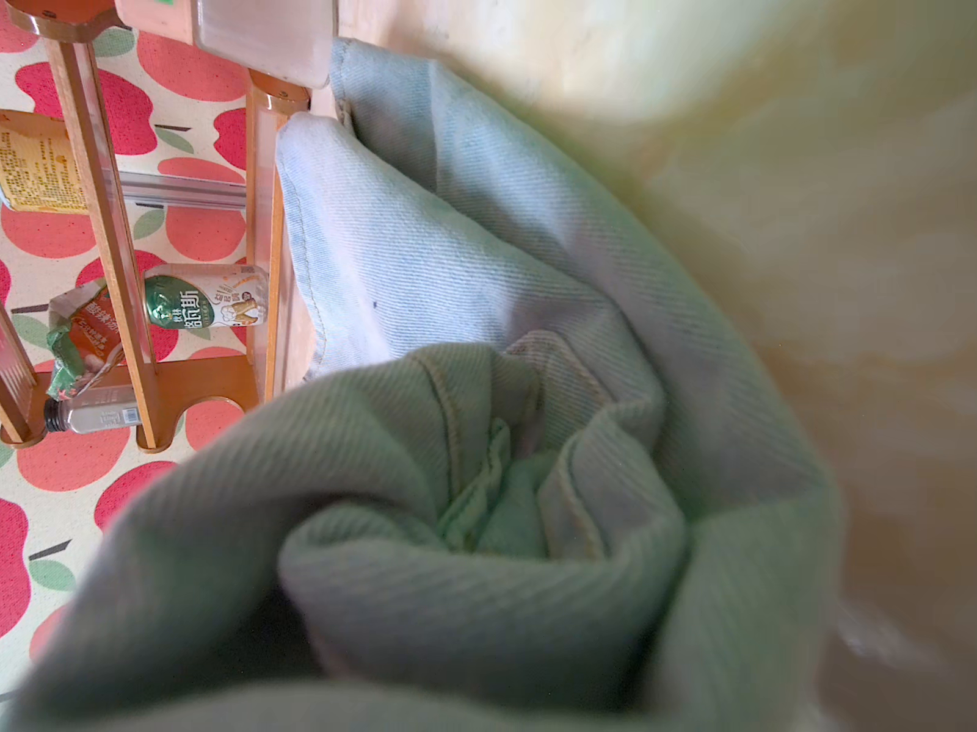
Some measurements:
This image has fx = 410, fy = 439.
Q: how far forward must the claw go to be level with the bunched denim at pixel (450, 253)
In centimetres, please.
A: 4.2 centimeters.
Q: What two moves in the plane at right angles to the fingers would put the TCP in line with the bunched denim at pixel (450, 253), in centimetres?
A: Left 0.5 centimeters, up 6.3 centimeters.
